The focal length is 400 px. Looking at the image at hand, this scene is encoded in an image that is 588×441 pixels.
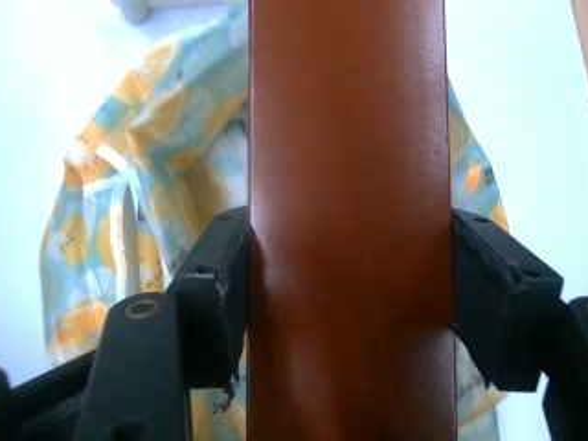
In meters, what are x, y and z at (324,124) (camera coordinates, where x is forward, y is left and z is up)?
(0.093, -0.007, 0.022)

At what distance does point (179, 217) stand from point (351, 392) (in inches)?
4.93

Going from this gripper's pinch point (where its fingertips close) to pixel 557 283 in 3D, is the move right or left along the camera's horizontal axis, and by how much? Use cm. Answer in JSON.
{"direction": "right", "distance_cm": 3.2}

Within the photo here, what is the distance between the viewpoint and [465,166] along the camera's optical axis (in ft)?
0.68

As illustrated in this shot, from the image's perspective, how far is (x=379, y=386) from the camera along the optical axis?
0.09 meters

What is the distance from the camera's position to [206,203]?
9.82 inches

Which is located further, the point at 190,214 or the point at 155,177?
the point at 190,214

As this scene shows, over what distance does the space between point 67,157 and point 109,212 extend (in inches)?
1.61

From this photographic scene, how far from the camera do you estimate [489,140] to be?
29.1 cm

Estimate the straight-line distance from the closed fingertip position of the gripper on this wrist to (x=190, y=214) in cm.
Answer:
14.8

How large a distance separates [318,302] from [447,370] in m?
0.03

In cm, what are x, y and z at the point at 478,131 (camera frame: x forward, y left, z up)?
(29.0, -13.7, 6.6)

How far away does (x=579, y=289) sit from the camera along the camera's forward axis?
0.29 meters

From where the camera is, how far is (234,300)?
7.9 centimetres

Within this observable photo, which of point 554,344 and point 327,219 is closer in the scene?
point 554,344

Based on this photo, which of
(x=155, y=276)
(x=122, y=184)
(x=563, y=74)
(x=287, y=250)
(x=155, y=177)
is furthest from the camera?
(x=563, y=74)

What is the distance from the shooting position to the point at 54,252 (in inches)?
8.74

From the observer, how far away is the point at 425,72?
93 mm

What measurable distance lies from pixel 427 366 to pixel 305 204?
1.78 inches

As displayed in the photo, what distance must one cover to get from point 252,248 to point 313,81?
41 mm

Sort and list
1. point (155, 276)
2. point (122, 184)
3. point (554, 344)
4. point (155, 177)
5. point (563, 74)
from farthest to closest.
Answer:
point (563, 74), point (122, 184), point (155, 276), point (155, 177), point (554, 344)

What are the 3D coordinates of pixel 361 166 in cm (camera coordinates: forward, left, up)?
(9.2, -1.6, 1.3)

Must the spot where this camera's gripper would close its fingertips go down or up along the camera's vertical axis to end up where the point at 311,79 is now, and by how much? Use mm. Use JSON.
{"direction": "up", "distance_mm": 39}

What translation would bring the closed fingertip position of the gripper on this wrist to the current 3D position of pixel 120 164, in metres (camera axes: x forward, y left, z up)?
(0.112, 0.109, 0.037)

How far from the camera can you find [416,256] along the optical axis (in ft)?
0.29

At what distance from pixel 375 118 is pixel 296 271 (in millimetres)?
40

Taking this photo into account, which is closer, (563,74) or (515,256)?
(515,256)
